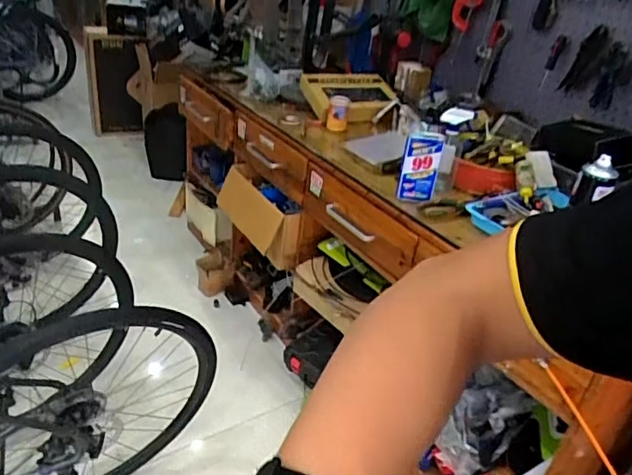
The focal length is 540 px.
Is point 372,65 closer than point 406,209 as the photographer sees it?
No

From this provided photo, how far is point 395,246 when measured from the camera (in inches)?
54.84

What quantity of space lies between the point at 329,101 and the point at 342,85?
0.16 m

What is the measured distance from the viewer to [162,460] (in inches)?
60.51

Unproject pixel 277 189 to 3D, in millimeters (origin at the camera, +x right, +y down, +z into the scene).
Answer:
(-134, -168, 1905)

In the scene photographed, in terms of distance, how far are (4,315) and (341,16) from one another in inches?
61.45

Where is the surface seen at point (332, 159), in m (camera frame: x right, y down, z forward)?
(0.049, -0.237, 1.638)

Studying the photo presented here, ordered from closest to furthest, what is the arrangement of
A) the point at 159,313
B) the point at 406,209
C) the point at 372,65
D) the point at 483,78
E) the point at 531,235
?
the point at 531,235, the point at 159,313, the point at 406,209, the point at 483,78, the point at 372,65

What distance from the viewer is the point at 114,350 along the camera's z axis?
1.18m

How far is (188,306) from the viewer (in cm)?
222.6

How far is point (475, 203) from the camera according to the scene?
4.457ft

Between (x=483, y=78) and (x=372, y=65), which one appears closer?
(x=483, y=78)

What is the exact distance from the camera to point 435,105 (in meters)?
2.06

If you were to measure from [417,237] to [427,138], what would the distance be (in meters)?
0.27

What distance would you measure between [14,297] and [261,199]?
0.85 m

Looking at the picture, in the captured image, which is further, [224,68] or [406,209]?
[224,68]

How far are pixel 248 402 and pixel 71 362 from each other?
562mm

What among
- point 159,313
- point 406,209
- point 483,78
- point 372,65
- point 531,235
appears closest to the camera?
point 531,235

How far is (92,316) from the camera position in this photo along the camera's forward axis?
3.509 feet

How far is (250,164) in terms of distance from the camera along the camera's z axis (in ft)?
6.84

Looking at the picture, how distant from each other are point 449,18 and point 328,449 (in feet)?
7.49

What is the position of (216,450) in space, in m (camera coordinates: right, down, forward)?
(-0.287, 0.615, 1.568)

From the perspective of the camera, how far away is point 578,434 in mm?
1144
